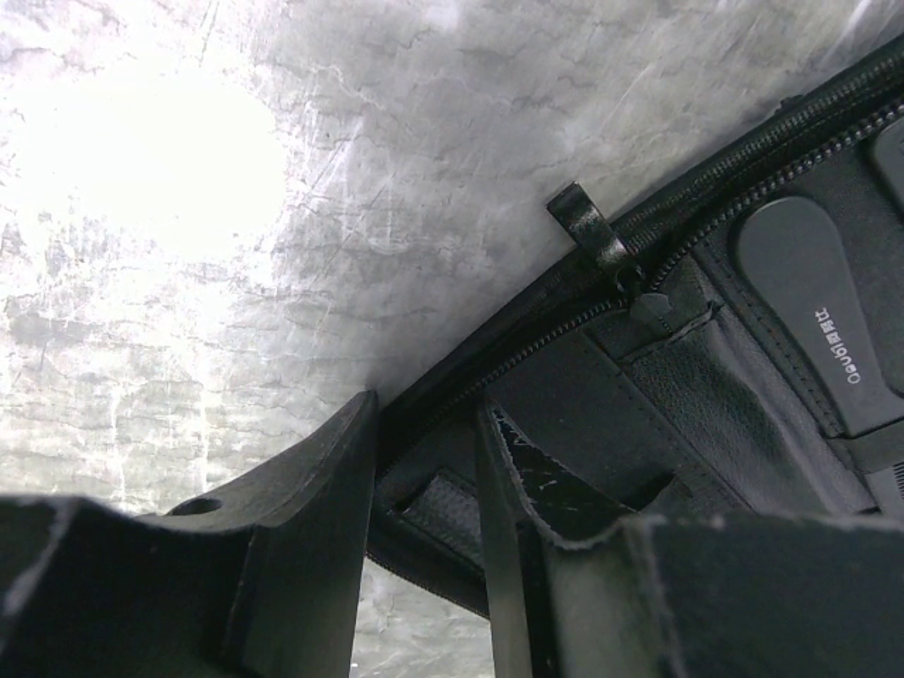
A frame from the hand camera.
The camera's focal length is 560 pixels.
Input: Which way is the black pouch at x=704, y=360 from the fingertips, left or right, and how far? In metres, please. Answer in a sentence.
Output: To be in line with the black pouch at x=704, y=360, the fingertips should slide 0.074 metres to the right.
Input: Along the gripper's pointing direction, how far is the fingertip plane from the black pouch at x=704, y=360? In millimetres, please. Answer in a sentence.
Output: Measured along the approach axis, the fingertips are short of the black pouch at x=704, y=360 by 10 millimetres.
